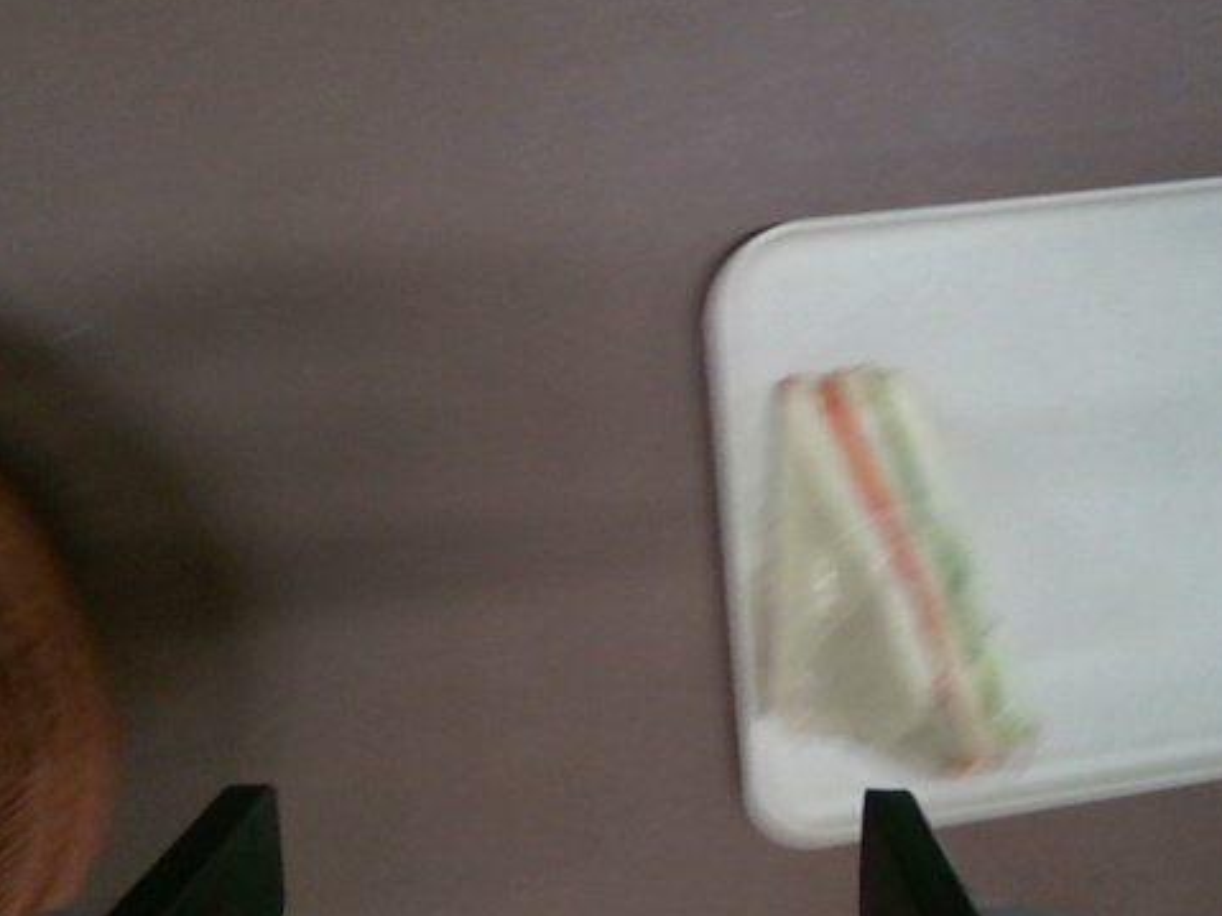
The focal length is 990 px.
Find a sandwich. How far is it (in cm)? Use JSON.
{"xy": [886, 577], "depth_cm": 39.4}
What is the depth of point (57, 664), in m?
0.32
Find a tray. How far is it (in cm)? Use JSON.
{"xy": [1207, 371], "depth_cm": 39.8}
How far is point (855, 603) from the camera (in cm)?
39.7
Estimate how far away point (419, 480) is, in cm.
37.5
